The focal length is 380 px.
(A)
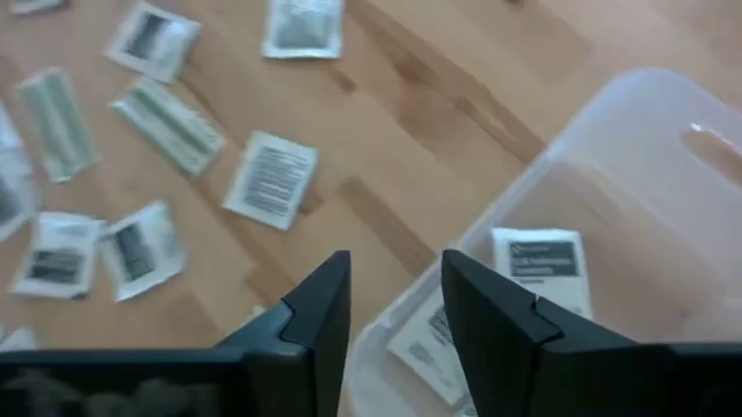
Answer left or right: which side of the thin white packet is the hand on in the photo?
Right.
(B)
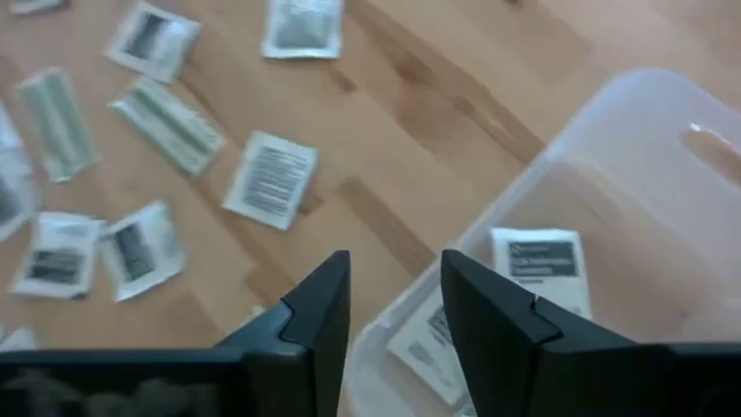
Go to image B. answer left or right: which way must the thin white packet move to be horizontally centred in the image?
Right.
